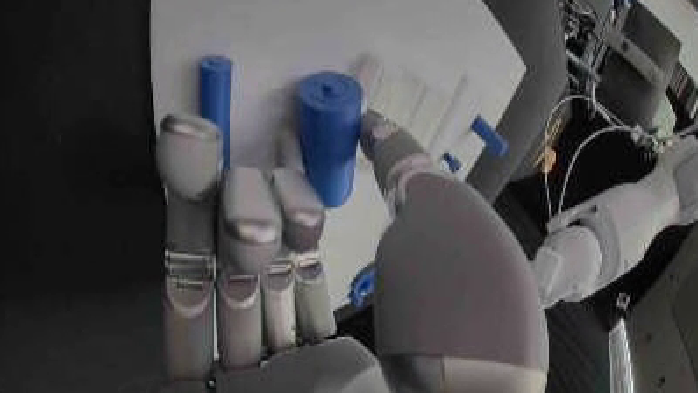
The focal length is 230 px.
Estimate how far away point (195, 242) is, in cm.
7.4
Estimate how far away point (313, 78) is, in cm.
11.7
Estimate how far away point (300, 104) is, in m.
0.112
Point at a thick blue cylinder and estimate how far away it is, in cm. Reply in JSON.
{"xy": [328, 104], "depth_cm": 10.7}
